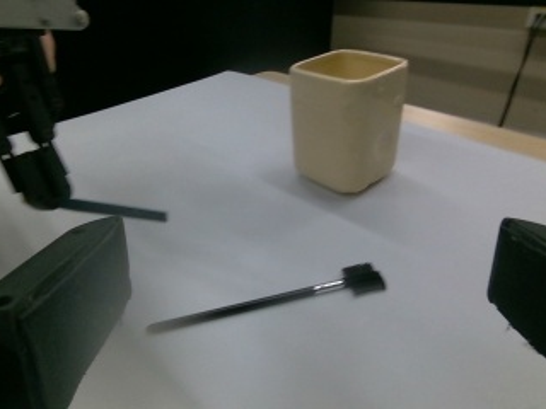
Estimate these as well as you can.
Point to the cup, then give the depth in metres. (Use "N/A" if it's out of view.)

(348, 120), 0.300 metres

